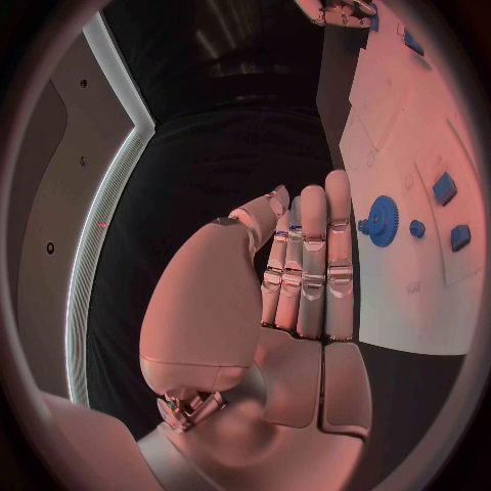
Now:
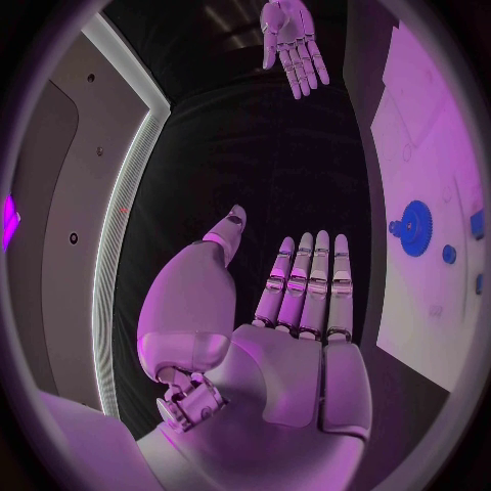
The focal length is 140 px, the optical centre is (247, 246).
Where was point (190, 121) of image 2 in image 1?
[173, 142]
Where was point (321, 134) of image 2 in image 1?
[296, 158]
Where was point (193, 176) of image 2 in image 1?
[173, 196]
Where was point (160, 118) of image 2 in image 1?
[144, 136]
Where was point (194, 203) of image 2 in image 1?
[173, 222]
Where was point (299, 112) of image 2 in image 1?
[275, 138]
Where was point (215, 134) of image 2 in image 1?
[196, 156]
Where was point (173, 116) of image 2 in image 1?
[157, 135]
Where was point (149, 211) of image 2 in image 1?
[127, 228]
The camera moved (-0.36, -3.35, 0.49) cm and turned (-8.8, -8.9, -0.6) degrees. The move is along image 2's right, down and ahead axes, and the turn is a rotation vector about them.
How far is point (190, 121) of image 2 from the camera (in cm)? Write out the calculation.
In image 1: (173, 142)
Lens distortion: too large to triangulate
Depth by eye ≈ 101.9 cm
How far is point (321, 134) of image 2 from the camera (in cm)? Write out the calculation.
In image 1: (296, 158)
Lens distortion: too large to triangulate
Depth by eye ≈ 68.2 cm
